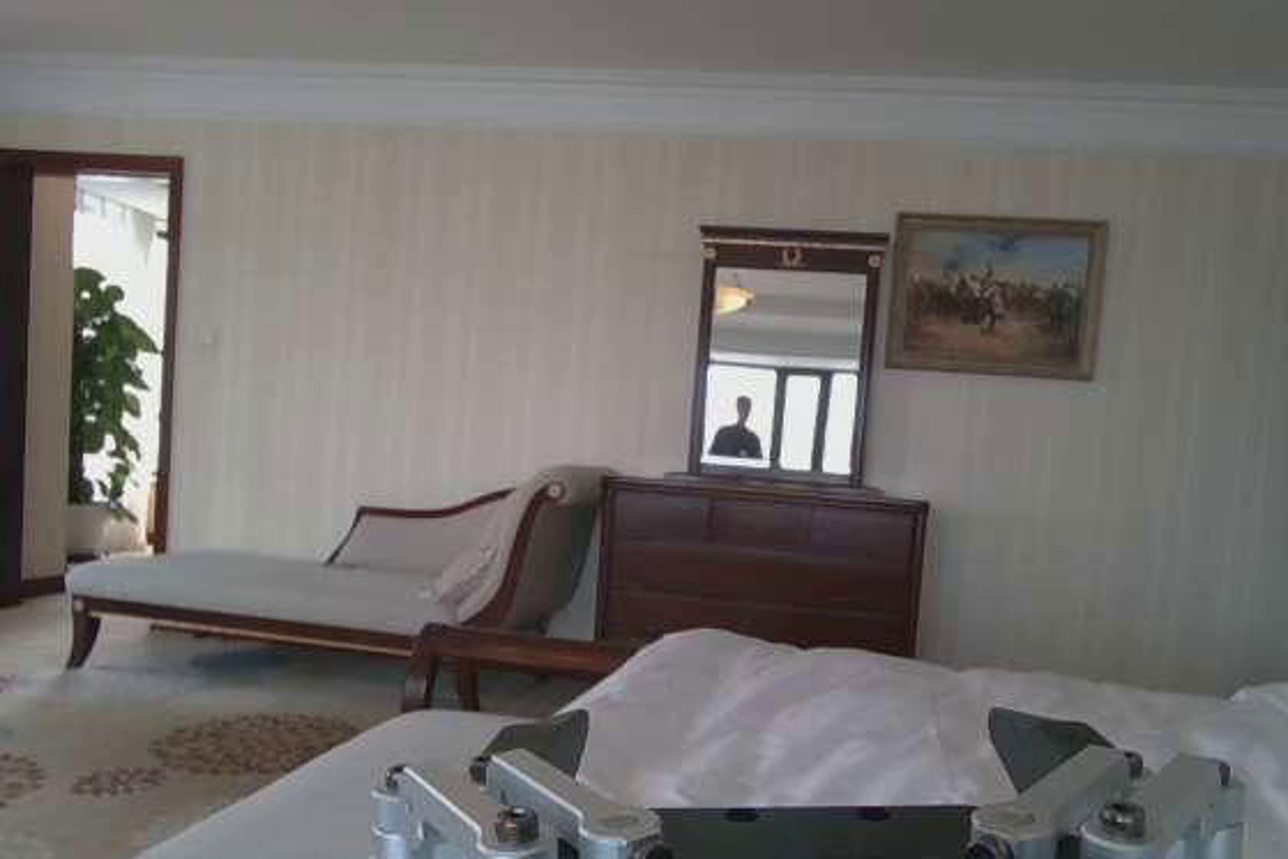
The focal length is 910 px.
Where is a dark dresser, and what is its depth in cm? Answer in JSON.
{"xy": [786, 565], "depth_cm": 316.8}
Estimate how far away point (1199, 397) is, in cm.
341.7
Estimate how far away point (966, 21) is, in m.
2.99
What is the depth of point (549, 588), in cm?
332.6
